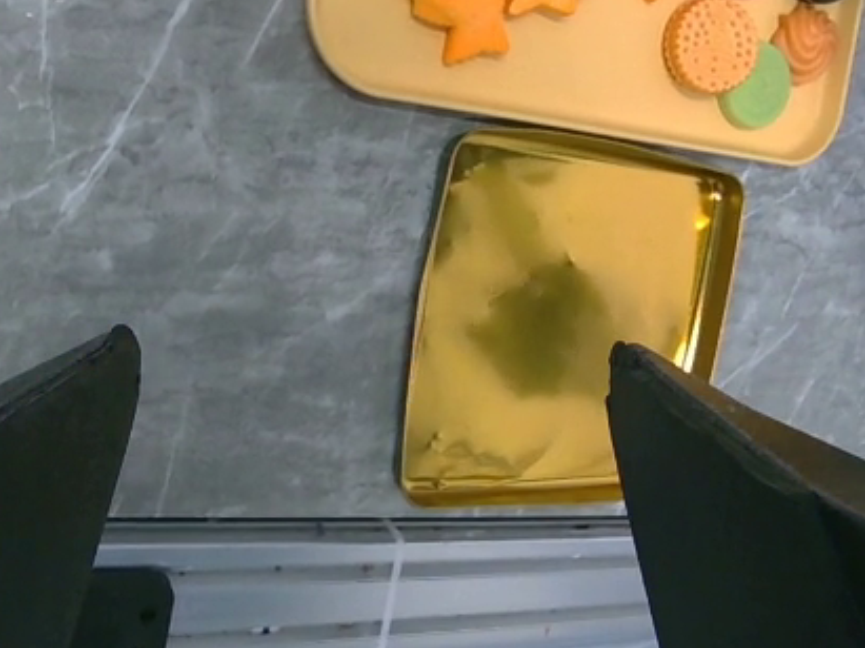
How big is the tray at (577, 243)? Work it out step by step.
Physical span ≈ 18.1 cm
Opposite edges: (539, 502), (600, 139)
Span in the image = √((600 − 539)² + (502 − 139)²) = 368 px
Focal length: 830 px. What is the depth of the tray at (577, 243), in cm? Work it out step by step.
Depth = focal length × physical span ÷ span in the image = 830 × 18.1 ÷ 368 = 40.8 cm
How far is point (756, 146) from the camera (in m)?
0.44
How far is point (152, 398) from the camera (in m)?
0.33
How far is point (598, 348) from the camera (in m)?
0.42
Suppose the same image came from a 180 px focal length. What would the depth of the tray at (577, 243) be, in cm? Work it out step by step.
Depth = focal length × physical span ÷ span in the image = 180 × 18.1 ÷ 368 = 8.9 cm
